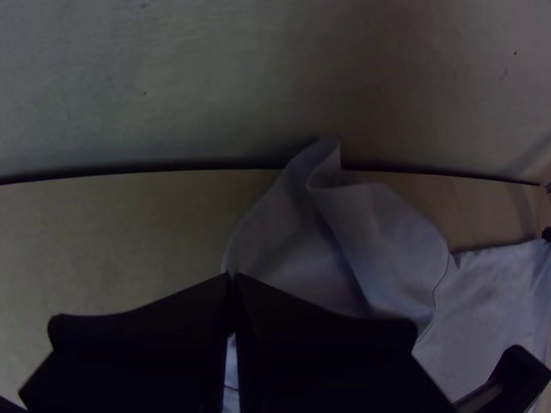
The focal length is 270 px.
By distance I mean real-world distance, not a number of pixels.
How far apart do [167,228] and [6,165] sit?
159 mm

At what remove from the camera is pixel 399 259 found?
0.174 m

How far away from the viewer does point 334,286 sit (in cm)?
15.7

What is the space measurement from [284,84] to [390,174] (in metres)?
0.125

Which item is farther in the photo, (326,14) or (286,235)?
(286,235)

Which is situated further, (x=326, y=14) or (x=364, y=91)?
(x=364, y=91)

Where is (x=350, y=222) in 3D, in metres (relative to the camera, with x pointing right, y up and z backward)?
(0.047, -0.010, -0.162)

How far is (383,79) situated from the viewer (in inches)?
5.67

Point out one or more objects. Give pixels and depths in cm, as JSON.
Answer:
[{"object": "shirt", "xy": [379, 245], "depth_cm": 16.8}]

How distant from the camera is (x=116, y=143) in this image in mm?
152

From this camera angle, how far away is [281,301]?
0.067m

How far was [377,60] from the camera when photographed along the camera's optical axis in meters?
0.130

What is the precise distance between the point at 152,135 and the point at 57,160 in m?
0.084

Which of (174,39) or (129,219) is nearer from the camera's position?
(174,39)

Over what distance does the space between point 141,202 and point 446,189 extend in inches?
10.86

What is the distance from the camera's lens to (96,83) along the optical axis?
105 millimetres

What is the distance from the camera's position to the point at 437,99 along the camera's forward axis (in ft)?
0.531

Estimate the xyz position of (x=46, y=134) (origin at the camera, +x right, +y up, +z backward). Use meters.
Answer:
(-0.149, 0.050, -0.121)
